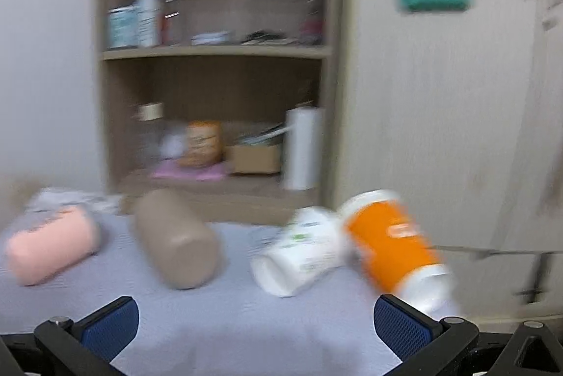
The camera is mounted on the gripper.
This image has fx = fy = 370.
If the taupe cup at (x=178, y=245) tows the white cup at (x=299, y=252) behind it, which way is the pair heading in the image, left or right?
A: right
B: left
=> B
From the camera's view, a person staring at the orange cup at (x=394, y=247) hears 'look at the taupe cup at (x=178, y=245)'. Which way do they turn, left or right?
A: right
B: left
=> B
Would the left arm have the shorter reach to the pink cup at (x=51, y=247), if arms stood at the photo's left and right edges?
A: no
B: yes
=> B
